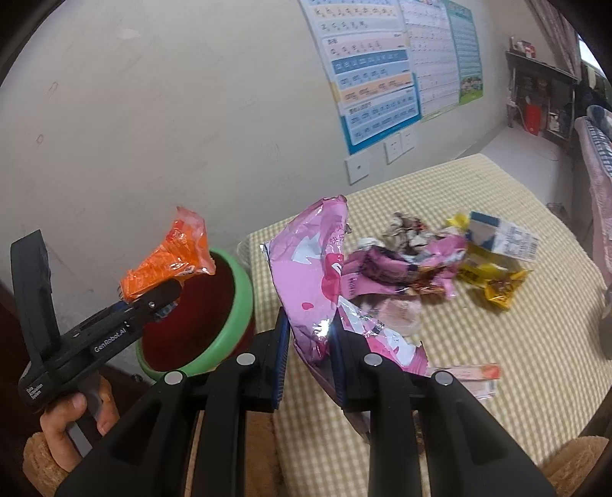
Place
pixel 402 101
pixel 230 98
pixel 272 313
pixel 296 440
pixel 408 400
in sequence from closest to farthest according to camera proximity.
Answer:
pixel 408 400
pixel 296 440
pixel 272 313
pixel 230 98
pixel 402 101

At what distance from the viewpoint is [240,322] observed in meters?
0.29

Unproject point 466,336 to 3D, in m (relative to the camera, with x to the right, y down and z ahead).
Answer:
(0.182, 0.090, 0.213)

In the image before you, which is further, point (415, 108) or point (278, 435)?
point (415, 108)

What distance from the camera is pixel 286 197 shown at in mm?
614

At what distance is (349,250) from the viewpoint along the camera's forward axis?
34.3 cm

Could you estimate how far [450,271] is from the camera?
23.1cm

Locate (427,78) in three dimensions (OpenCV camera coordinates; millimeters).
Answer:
(455, -681, 609)

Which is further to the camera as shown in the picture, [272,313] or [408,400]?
[272,313]

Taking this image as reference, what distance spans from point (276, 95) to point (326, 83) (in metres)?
0.14

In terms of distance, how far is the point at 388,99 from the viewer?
1.941ft

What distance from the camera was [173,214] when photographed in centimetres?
46.6

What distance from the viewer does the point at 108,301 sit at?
457 mm

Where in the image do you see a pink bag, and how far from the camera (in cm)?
(310, 275), 12.3 cm

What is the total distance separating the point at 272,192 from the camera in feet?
1.90

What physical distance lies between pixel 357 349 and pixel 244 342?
0.811ft

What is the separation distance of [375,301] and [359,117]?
576 mm

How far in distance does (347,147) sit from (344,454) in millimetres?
692
